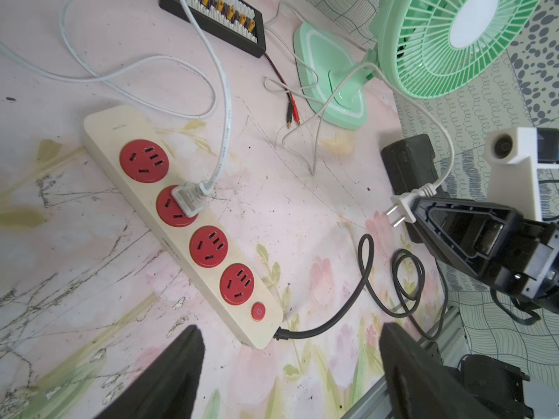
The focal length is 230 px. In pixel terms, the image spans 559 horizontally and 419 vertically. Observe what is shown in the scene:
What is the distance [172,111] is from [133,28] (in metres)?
0.092

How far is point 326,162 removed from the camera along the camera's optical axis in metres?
0.419

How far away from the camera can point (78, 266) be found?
195 mm

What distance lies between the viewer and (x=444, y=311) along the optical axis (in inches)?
22.48

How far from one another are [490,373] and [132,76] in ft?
1.971

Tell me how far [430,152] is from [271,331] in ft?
1.950

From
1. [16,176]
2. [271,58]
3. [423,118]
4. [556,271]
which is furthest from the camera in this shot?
[423,118]

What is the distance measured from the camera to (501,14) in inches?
11.29

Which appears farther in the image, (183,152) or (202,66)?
(202,66)

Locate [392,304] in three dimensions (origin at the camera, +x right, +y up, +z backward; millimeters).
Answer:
(221, -173, -450)

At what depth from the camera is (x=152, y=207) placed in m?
0.209

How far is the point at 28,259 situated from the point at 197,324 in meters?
0.135

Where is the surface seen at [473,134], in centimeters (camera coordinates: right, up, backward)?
(53.4, 19.3, -61.1)

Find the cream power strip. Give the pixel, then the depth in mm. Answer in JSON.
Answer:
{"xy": [107, 123], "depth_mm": 201}

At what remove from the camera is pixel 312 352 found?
312 mm

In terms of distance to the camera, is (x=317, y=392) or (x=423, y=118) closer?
(x=317, y=392)

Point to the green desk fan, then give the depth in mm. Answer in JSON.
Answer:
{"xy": [451, 43], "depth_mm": 302}

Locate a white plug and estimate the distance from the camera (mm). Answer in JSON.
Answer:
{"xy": [186, 199], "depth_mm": 207}

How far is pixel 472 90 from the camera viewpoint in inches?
24.04

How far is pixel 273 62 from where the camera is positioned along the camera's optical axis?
15.28 inches
